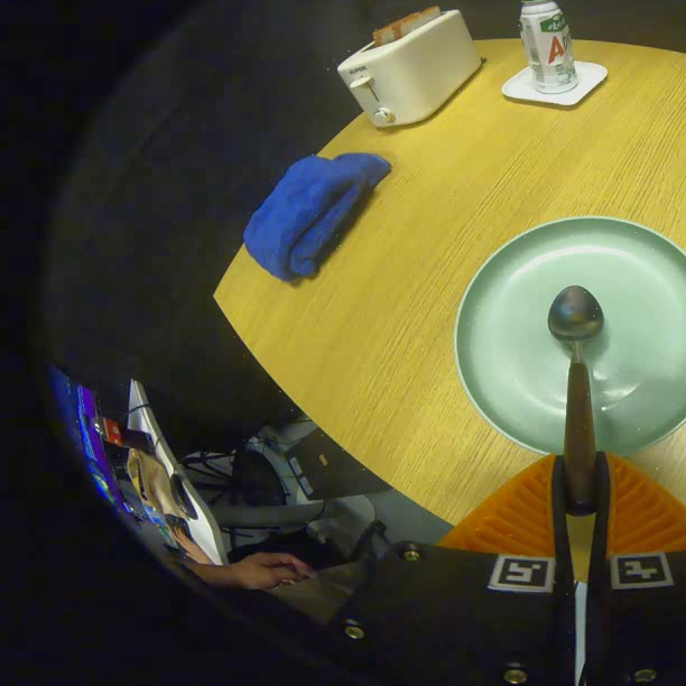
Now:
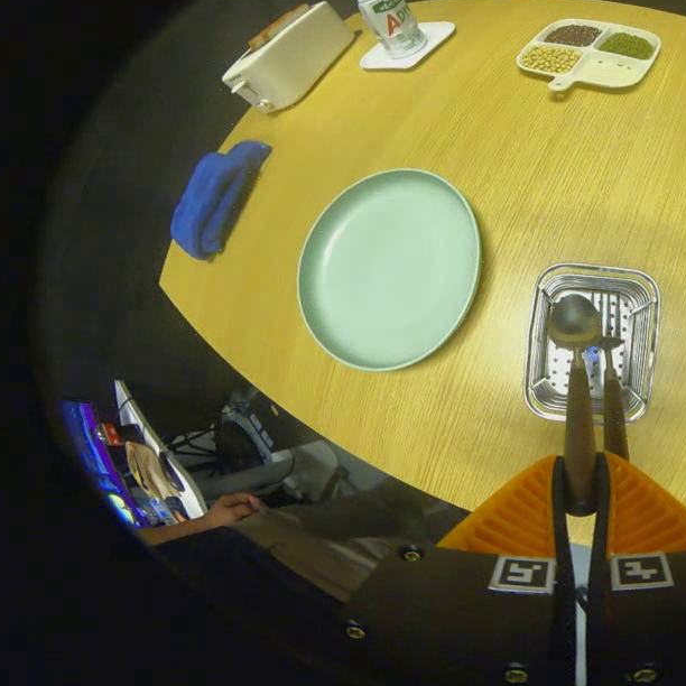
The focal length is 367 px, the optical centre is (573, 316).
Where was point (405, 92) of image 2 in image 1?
[567, 131]
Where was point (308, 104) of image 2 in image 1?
[439, 125]
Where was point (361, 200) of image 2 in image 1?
[544, 245]
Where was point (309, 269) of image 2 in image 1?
[467, 321]
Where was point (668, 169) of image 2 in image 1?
out of view
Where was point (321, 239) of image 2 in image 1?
[486, 285]
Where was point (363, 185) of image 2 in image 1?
[551, 228]
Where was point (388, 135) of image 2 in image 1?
[560, 176]
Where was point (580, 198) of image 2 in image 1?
out of view
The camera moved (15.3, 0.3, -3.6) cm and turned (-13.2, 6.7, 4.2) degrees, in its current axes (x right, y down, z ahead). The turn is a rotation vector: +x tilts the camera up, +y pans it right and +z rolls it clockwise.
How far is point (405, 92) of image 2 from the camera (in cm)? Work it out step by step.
Same point in image 1: (567, 131)
Lens distortion: too large to triangulate
Depth ≈ 35.8 cm
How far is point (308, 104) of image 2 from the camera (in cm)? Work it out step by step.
Same point in image 1: (439, 125)
Lens distortion: too large to triangulate
Depth ≈ 36.9 cm
